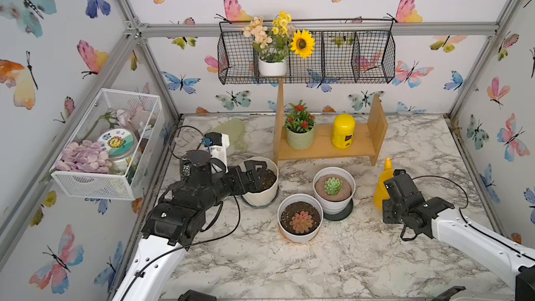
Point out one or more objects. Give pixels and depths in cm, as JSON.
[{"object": "green pot red flowers", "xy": [299, 123], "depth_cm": 93.8}, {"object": "yellow plastic bottle", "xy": [344, 124], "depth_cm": 95.9}, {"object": "pink stones bag", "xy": [85, 155], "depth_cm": 60.6}, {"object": "pink green succulent", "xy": [301, 222], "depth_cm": 82.4}, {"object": "round green labelled tin", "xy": [117, 142], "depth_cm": 66.7}, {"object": "white round front pot", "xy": [300, 215], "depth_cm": 83.4}]
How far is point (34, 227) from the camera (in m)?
0.62
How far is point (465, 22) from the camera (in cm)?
95.9
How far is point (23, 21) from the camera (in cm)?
61.1
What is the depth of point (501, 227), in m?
0.97
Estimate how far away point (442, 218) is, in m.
0.58
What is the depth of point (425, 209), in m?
0.62
